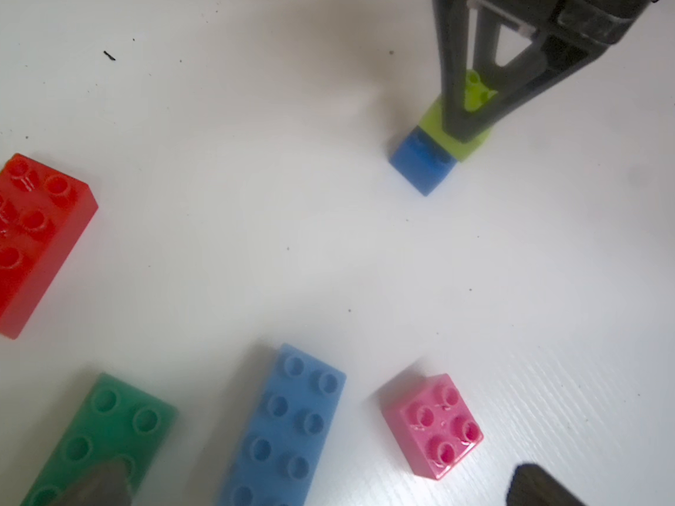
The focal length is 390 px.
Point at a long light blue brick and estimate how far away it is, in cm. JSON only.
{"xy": [285, 440], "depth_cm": 15.5}
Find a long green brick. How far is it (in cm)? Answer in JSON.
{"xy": [110, 434], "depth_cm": 14.0}
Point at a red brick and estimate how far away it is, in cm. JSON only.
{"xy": [0, 242], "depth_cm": 15.2}
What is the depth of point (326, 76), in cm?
24.8
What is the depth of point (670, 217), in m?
0.297
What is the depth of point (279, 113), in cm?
22.9
